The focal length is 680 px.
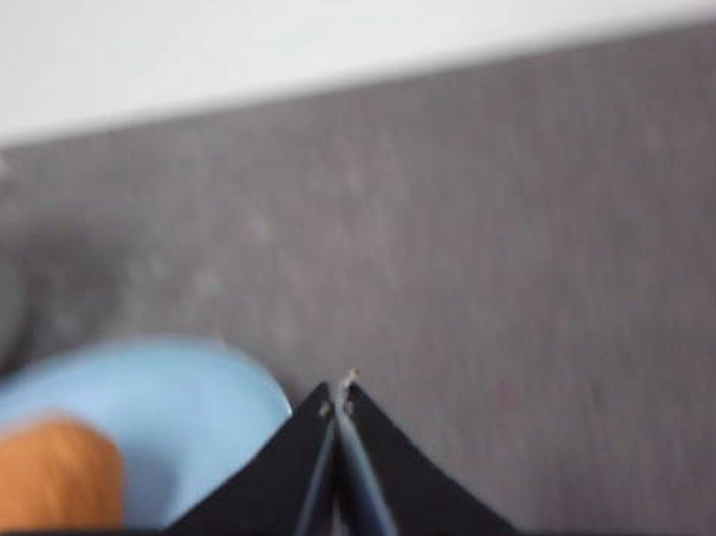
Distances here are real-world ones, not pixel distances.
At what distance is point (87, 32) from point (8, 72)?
0.377ft

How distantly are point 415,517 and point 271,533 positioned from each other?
0.69 inches

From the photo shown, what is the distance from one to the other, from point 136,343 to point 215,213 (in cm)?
15.4

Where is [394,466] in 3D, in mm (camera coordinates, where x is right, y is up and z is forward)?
(5, -28, 96)

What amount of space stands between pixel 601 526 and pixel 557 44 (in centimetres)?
55.2

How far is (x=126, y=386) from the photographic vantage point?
0.34 meters

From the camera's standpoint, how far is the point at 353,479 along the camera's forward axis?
104 mm

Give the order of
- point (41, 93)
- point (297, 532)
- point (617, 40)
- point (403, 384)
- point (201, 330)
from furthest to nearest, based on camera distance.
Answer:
point (41, 93)
point (617, 40)
point (201, 330)
point (403, 384)
point (297, 532)

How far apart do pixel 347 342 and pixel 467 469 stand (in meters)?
0.10

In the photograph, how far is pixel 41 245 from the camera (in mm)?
537

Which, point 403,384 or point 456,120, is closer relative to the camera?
point 403,384

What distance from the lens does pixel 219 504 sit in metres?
0.09

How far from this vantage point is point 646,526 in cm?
23.3

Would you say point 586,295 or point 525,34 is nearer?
point 586,295

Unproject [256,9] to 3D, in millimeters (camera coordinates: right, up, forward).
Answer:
(-106, 269, 712)

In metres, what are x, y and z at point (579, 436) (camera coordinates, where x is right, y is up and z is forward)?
(0.086, -0.066, 0.271)

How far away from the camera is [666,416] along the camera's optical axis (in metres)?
0.27

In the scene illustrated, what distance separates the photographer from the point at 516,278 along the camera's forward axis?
0.37 meters

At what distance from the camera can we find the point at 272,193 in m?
0.53

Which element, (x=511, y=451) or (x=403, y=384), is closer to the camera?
(x=511, y=451)

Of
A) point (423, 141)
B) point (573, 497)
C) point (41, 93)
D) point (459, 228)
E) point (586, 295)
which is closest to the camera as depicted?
point (573, 497)

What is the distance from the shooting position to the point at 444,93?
63.1 cm

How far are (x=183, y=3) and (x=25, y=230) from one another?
11.82 inches
